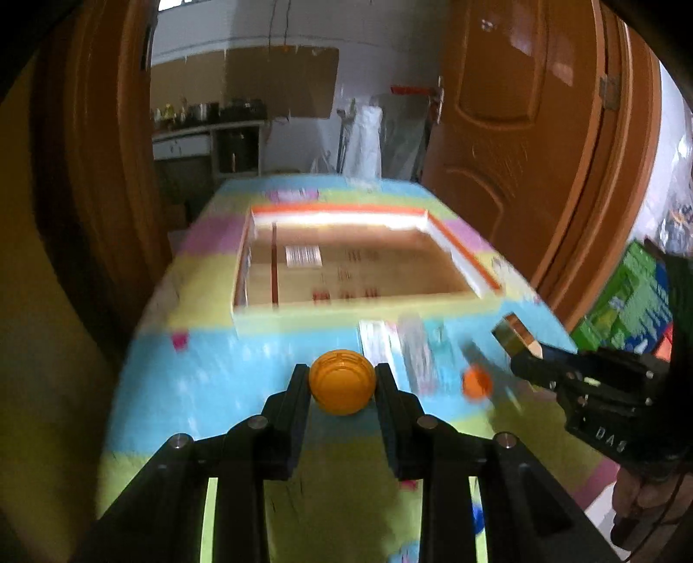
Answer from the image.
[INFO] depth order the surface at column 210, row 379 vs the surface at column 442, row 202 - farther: the surface at column 442, row 202
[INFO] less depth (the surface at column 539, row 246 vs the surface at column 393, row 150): the surface at column 539, row 246
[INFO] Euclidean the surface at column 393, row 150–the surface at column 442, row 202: 0.829 meters
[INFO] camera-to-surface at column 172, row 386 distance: 0.178 meters
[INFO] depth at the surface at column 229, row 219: 0.406 meters
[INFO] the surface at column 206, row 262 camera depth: 0.306 meters
